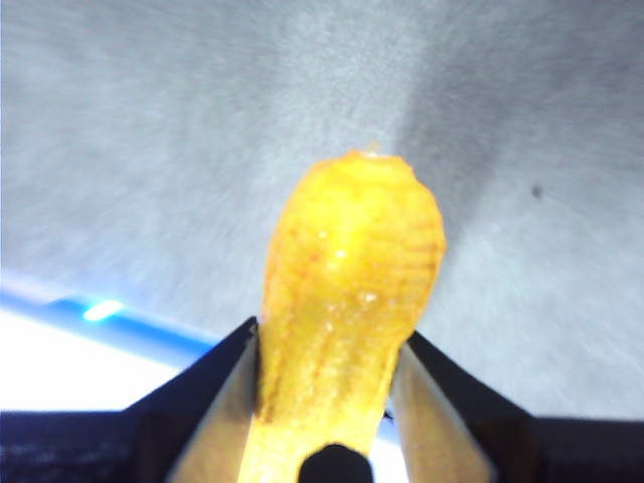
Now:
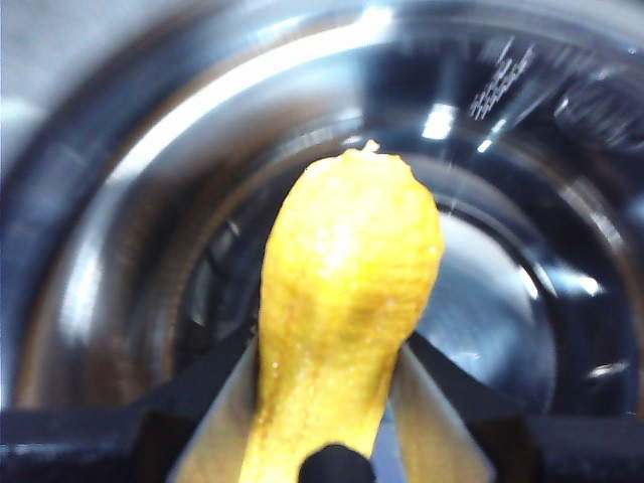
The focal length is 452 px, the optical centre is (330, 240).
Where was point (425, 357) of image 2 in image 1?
on the gripper
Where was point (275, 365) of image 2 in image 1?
moved
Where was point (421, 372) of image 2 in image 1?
on the gripper
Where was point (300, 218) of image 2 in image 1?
moved
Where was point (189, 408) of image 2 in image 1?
on the gripper
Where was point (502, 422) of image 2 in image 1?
on the gripper
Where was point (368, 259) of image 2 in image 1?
moved
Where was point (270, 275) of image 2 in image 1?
moved
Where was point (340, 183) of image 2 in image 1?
moved
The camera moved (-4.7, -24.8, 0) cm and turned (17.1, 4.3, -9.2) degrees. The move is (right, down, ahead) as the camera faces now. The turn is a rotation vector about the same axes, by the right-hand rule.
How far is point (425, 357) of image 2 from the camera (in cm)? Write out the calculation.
In image 1: it moves with the camera, so can't triangulate
Estimated depth ≈ 10.4 cm
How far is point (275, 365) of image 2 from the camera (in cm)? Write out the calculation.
In image 1: it moved, so can't triangulate
Estimated depth ≈ 10.7 cm
